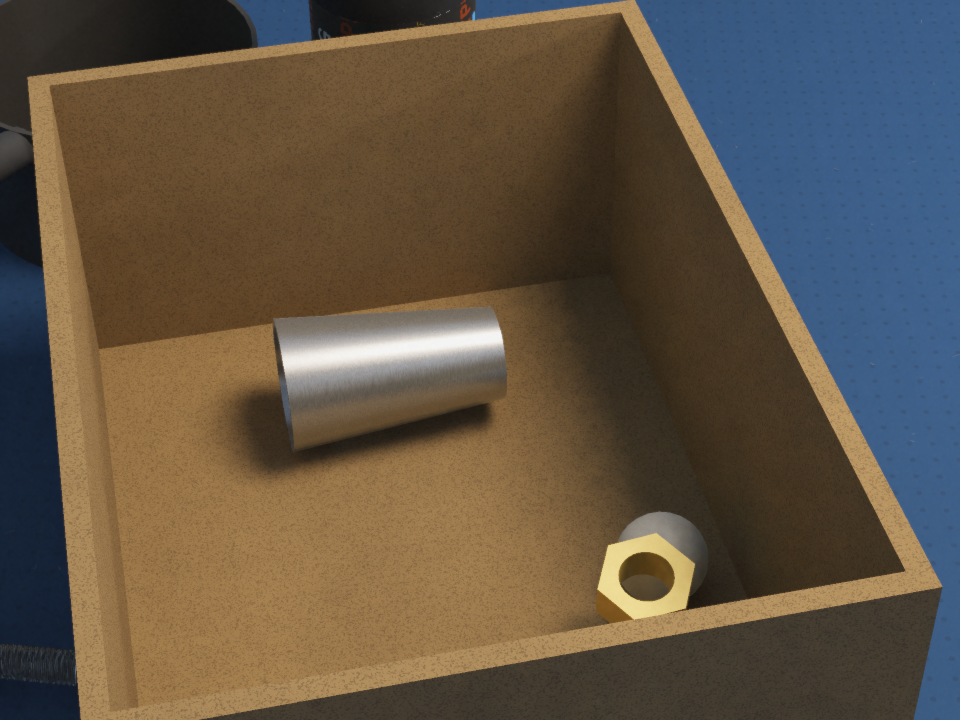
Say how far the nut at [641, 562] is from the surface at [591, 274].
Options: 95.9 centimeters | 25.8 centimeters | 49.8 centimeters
25.8 centimeters
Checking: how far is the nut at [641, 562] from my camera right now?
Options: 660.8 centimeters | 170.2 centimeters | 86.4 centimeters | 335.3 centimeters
86.4 centimeters
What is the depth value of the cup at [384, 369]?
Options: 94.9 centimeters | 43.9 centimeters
94.9 centimeters
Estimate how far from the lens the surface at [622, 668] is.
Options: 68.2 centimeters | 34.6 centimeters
68.2 centimeters
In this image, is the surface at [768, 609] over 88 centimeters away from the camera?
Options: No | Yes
No
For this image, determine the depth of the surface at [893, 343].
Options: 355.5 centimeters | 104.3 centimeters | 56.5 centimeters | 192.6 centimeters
104.3 centimeters
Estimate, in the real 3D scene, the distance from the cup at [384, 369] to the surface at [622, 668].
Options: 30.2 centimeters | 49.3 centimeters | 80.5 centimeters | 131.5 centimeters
30.2 centimeters
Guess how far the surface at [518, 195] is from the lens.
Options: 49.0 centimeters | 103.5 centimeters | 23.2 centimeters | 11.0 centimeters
103.5 centimeters
